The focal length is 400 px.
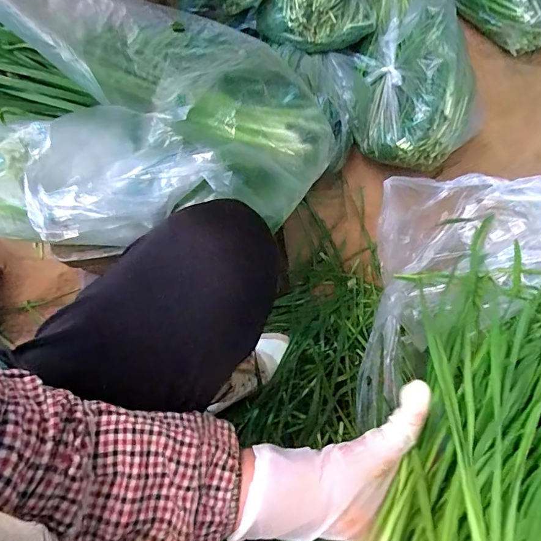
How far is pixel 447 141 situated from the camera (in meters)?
0.74

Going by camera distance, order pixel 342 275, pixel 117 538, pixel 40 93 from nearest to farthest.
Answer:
pixel 117 538
pixel 40 93
pixel 342 275

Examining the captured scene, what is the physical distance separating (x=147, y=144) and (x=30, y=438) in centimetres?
25.1

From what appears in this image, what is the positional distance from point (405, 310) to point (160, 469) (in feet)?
1.02

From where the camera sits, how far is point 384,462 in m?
0.33

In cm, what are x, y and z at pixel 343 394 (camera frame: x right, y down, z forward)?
(11.5, 19.1, 66.1)

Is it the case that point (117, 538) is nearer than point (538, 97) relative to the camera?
Yes

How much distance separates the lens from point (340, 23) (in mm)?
848

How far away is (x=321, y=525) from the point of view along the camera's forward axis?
323 millimetres

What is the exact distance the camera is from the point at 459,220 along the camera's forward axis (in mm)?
539

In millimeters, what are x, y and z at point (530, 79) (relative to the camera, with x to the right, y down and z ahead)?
(585, -432, 859)

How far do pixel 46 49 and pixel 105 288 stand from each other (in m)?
0.28

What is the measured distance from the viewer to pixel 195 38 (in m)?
0.52

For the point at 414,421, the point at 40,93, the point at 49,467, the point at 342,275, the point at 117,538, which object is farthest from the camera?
the point at 342,275

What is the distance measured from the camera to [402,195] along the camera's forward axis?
674mm

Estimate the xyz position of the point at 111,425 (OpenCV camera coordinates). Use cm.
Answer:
(-11.1, 10.7, 29.8)

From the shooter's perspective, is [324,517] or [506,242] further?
[506,242]

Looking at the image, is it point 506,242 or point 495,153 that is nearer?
point 506,242

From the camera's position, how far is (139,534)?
0.970 feet

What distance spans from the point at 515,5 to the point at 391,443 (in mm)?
936

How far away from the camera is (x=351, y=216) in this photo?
805 mm

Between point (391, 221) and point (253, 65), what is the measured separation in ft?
1.12

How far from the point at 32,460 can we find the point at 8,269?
2.320ft
